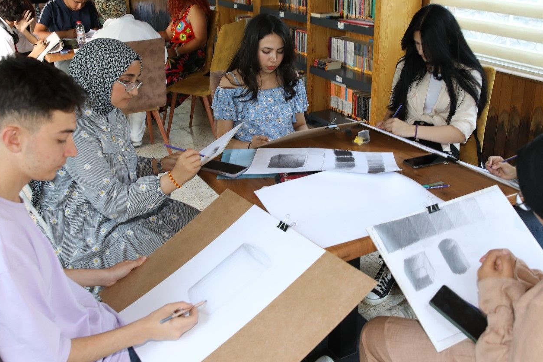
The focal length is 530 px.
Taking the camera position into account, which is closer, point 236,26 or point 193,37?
point 236,26

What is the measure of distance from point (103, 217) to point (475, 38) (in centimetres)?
253

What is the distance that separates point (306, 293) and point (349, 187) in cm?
58

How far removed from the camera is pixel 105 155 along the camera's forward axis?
5.75 feet

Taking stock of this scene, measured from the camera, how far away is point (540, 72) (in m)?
2.85

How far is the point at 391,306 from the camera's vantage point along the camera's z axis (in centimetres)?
233

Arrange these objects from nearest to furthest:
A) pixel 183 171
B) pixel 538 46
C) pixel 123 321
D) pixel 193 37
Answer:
pixel 123 321, pixel 183 171, pixel 538 46, pixel 193 37

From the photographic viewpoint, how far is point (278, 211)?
1.52m

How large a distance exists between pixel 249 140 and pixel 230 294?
1.48 metres

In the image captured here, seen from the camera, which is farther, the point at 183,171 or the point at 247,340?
the point at 183,171

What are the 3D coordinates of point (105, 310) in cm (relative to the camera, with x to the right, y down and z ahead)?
(-40, 32, 131)

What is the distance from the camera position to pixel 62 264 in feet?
5.89

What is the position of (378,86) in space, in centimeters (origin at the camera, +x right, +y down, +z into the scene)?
(73, -64, 353)

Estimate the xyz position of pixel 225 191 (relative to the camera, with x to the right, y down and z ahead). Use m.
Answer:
(-0.13, 0.03, 1.52)

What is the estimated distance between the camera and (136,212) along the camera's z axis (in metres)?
1.74

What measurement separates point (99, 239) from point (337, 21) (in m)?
2.66

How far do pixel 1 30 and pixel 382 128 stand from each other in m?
3.55

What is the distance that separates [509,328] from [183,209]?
136cm

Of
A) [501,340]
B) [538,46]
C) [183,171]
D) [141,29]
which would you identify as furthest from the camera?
[141,29]

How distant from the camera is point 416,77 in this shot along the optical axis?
8.05 ft

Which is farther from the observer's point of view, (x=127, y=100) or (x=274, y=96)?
(x=274, y=96)

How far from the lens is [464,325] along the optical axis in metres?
1.12

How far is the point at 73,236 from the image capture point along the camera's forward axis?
1.78 m
